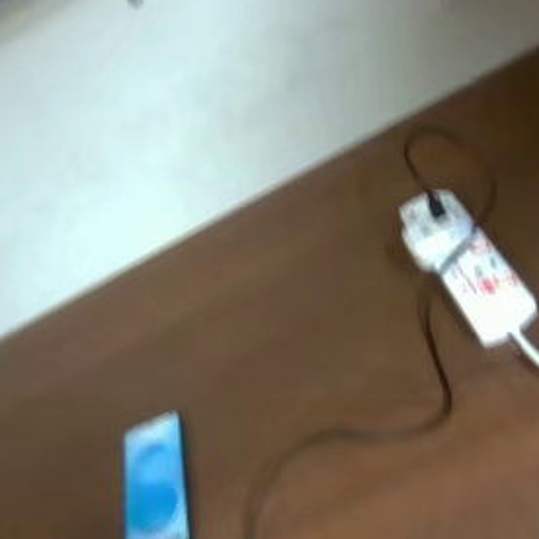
A crop window is centered on the phone. To re-center it on the white adapter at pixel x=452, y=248, which way should it slide, right or left?
1) left 2) right
2) right
If one person said the white adapter is left of the phone and another said the phone is left of the white adapter, which claim would be right, the second claim or the first claim?
1) the second claim 2) the first claim
1) the second claim
